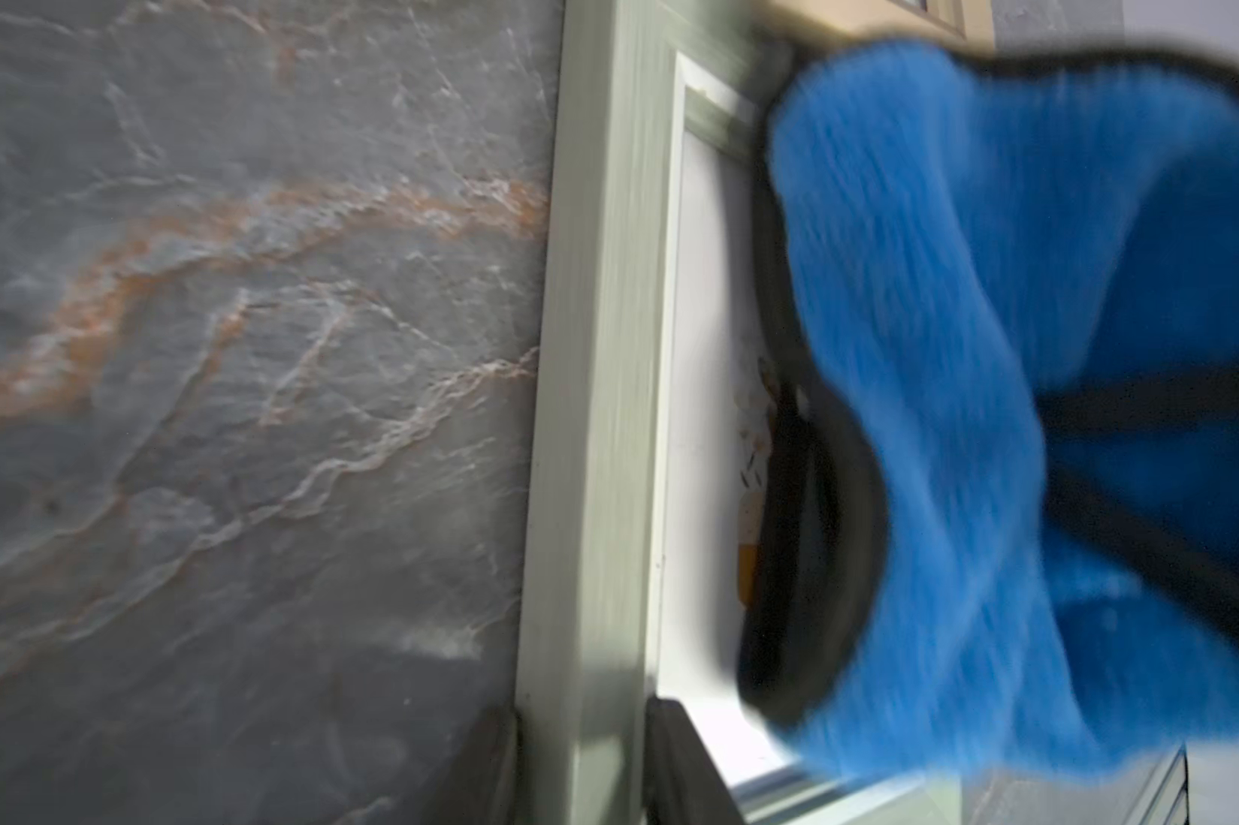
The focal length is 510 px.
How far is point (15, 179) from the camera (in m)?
0.06
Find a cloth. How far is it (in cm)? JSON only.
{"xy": [1010, 391], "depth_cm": 9.5}
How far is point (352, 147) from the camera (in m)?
0.08
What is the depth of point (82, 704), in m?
0.06
